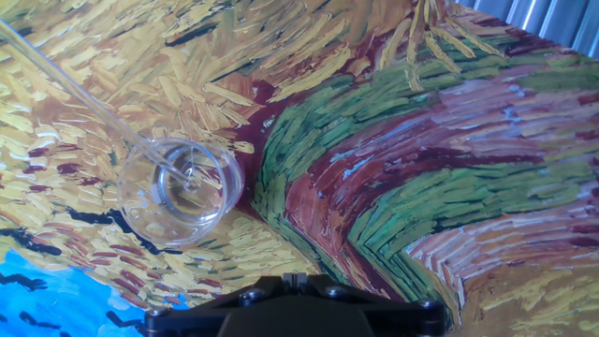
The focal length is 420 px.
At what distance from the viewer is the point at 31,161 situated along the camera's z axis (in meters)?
0.478

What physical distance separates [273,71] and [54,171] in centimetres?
27.1

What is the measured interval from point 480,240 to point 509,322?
0.099 m

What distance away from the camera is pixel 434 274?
1.565ft

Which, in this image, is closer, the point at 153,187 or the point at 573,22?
the point at 153,187

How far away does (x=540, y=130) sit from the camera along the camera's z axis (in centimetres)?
46.8

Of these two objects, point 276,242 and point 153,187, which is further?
point 276,242

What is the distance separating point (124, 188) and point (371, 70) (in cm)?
30.4

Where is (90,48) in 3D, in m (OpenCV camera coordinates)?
(-0.235, -0.129, 0.472)

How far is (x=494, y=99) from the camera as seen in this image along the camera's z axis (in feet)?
1.532

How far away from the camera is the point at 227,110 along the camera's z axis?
1.550ft

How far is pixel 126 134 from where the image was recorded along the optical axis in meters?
0.474

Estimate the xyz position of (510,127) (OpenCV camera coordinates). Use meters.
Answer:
(0.230, -0.040, 0.468)

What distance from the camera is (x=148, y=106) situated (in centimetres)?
47.4

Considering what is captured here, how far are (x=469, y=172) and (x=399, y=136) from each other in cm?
8.8

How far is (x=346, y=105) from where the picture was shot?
1.544 feet

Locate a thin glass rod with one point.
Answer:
(84, 89)
